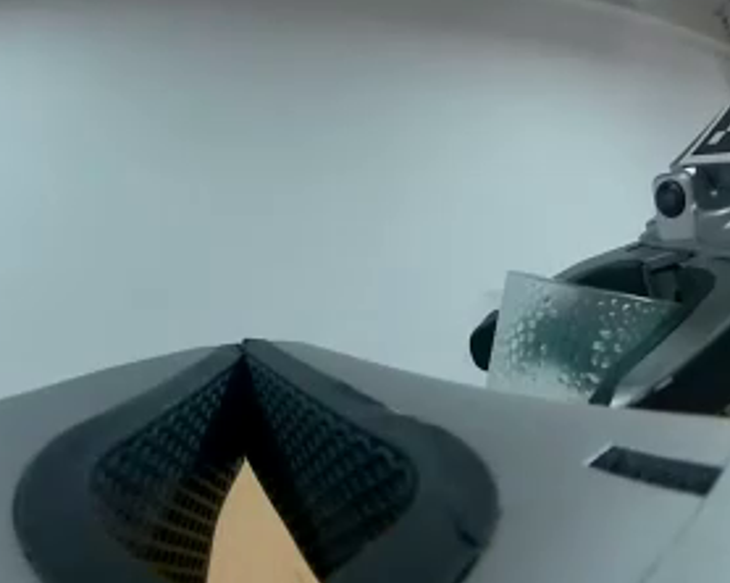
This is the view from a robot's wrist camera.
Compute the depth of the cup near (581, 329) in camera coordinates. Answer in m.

0.15 metres.

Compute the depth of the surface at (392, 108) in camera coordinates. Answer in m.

1.58 metres.

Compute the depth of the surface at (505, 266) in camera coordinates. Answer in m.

1.77 metres.

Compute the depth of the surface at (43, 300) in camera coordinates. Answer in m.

1.29 metres.

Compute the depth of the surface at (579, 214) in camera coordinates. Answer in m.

1.87 metres.

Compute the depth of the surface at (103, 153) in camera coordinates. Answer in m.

1.28 metres.

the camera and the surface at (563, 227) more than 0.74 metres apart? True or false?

True.

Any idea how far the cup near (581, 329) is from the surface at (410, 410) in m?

0.09 metres.

